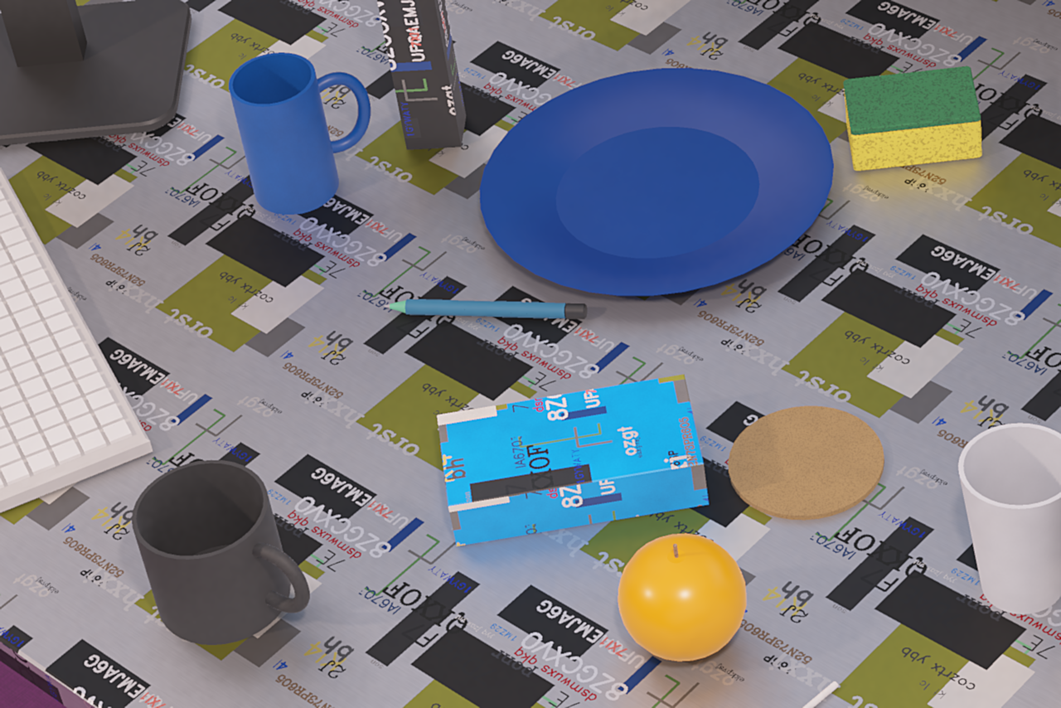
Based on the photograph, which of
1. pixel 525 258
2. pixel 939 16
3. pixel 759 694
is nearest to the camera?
pixel 759 694

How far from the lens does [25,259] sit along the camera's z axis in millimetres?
2309

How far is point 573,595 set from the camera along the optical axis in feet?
6.590

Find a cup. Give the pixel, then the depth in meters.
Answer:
[1015,514], 1.872 meters

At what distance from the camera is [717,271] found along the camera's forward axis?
86.71 inches

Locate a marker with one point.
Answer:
(491, 308)

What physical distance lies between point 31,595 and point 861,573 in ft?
1.821

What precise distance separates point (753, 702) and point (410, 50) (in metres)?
0.631

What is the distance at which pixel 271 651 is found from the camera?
2.007 metres

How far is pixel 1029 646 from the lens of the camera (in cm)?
192.7

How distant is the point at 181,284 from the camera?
229.1 centimetres

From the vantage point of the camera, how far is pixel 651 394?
208.1cm

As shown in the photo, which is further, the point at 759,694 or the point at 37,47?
the point at 37,47

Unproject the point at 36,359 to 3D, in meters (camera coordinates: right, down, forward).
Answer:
(-0.357, 0.004, 2.228)

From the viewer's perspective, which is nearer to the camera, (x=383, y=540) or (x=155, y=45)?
(x=383, y=540)

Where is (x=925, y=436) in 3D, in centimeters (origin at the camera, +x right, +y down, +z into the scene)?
(26.6, 5.5, 207.5)

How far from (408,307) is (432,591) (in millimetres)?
275

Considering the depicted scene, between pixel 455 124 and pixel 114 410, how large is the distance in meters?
0.367

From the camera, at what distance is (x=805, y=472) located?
2.058 meters
